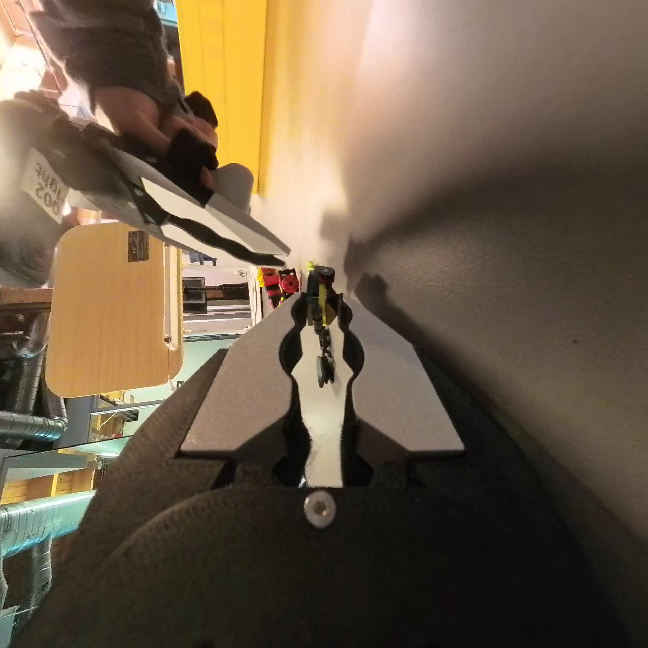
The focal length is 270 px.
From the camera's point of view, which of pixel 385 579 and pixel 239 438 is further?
pixel 239 438

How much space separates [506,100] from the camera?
0.07m

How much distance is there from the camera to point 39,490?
344.8cm

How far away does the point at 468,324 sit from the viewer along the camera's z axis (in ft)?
0.27

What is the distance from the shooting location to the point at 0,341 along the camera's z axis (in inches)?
99.71

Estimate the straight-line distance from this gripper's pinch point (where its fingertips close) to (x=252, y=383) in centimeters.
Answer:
8.1

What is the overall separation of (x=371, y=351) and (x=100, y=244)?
66.6cm

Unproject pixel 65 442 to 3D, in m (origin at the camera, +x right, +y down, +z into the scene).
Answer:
(-2.852, 1.315, 3.005)

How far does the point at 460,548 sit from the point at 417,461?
0.71 inches

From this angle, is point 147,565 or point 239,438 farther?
point 239,438

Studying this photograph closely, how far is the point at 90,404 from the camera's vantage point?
132.47 inches

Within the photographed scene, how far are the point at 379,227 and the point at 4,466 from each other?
3260 mm

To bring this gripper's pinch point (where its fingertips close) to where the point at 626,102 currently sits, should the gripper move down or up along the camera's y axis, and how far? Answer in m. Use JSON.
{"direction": "up", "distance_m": 0.025}

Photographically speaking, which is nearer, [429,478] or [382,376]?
[429,478]

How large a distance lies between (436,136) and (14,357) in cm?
377.8

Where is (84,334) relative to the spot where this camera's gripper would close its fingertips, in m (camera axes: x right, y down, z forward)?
(-0.440, 0.035, 0.348)

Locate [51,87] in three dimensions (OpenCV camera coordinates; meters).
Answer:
(-3.978, -3.451, 3.968)

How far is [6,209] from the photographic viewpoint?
0.15 meters

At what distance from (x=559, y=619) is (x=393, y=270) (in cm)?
10.3

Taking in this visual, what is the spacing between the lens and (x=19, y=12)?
11.966 feet

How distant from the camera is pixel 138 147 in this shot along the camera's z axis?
16.0 centimetres

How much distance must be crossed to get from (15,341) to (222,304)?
6.223 ft

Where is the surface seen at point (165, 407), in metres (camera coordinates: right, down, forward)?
(-0.043, 0.023, 0.073)

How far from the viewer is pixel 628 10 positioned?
1.90 inches

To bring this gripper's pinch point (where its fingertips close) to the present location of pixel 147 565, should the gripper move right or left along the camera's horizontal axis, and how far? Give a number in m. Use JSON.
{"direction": "left", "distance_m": 0.028}

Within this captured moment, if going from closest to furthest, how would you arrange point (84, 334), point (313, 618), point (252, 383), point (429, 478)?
1. point (313, 618)
2. point (429, 478)
3. point (252, 383)
4. point (84, 334)

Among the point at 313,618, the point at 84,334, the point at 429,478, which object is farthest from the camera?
the point at 84,334
